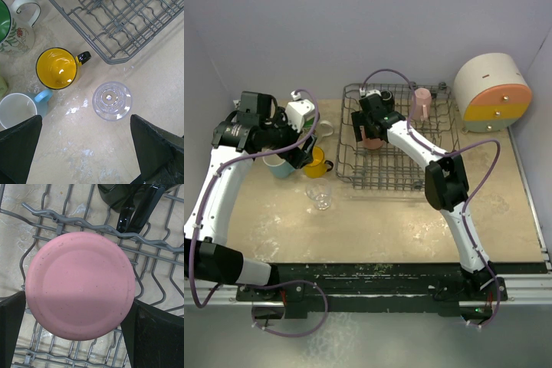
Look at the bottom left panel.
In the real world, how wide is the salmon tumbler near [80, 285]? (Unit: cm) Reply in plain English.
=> The breadth of the salmon tumbler near [80, 285] is about 7.1 centimetres.
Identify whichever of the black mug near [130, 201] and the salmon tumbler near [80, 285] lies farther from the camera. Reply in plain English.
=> Of the black mug near [130, 201] and the salmon tumbler near [80, 285], the one farther from the camera is the black mug.
